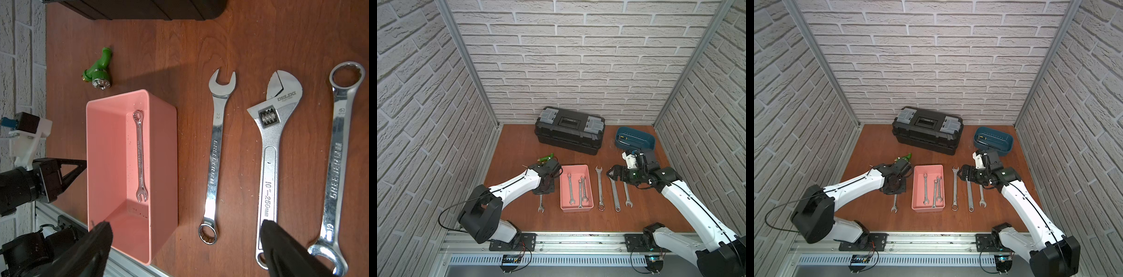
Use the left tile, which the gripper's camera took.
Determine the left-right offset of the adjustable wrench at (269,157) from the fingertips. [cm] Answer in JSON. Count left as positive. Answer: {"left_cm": -10.3}
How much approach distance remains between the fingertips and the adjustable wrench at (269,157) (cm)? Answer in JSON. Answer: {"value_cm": 11.6}
